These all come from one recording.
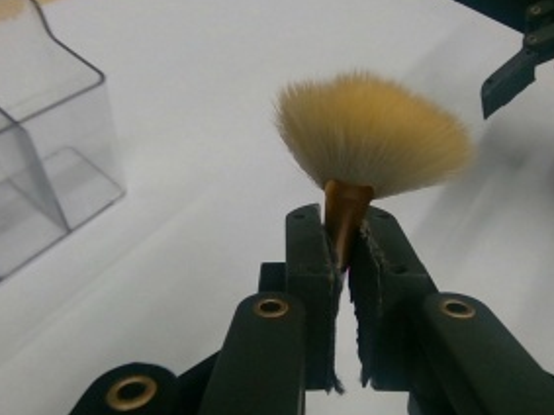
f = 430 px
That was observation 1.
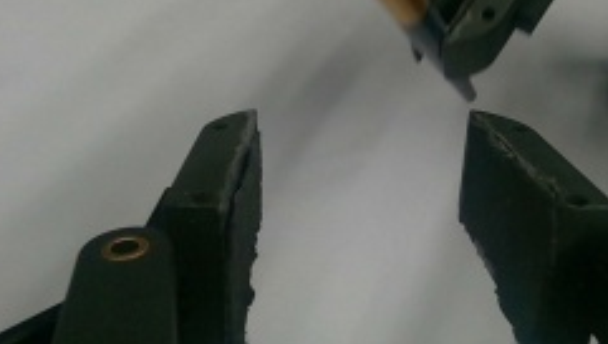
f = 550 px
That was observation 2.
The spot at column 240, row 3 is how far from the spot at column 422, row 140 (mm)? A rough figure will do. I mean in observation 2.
A straight line from the spot at column 422, row 140 to the spot at column 240, row 3 would be 121 mm long.
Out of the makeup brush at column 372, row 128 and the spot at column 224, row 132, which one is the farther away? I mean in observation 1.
As for the makeup brush at column 372, row 128 and the spot at column 224, row 132, the farther away is the spot at column 224, row 132.
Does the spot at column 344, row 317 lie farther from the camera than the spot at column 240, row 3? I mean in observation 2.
No.
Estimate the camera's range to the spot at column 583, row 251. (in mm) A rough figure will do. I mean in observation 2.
Along the camera's viewing axis, the spot at column 583, row 251 is 72 mm out.
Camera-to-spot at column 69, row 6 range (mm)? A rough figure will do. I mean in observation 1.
The spot at column 69, row 6 appears at a camera distance of 374 mm.
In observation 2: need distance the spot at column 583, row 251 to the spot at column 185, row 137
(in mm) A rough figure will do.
Taking depth into account, the spot at column 583, row 251 and the spot at column 185, row 137 are 186 mm apart.
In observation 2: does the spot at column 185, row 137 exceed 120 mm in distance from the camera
Yes.
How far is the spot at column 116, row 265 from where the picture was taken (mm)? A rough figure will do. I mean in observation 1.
Relative to the camera, the spot at column 116, row 265 sits at a depth of 241 mm.
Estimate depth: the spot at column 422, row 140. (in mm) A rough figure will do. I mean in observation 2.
The distance between the camera and the spot at column 422, row 140 comes out to 265 mm.
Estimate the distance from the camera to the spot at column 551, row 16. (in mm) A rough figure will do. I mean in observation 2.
In camera coordinates, the spot at column 551, row 16 has a depth of 347 mm.
